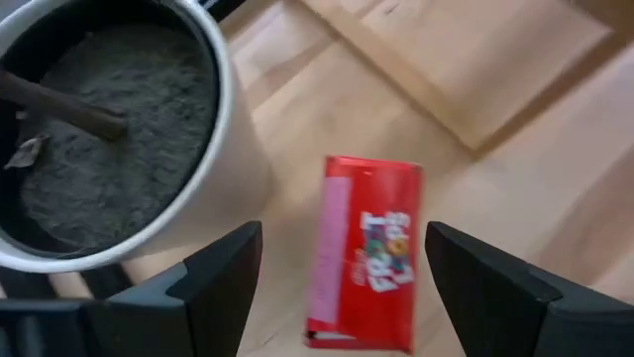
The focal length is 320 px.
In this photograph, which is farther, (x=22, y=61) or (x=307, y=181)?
(x=307, y=181)

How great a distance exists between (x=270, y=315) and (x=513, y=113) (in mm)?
240

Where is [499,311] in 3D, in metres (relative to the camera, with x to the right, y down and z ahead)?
(0.040, 0.029, 0.070)

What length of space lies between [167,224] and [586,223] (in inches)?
10.49

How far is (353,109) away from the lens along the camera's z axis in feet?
0.86

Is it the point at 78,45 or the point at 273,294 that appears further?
the point at 273,294

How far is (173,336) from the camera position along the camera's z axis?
0.176ft

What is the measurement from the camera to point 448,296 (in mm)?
92

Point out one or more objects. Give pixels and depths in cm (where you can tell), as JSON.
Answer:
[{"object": "box", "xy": [367, 253]}, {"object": "white pot", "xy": [109, 129], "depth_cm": 12.8}]

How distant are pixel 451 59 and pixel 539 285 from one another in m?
0.24

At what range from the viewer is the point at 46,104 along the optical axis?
0.12 m

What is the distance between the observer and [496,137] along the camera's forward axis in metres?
0.24

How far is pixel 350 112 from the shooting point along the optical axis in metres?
0.26

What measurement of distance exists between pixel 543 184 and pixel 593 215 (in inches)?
1.49

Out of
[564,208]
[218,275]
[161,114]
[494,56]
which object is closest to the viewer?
[218,275]

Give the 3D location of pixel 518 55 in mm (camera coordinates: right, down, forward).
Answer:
(162, -102, 258)

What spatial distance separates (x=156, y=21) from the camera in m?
0.14

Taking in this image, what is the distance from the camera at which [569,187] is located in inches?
9.07
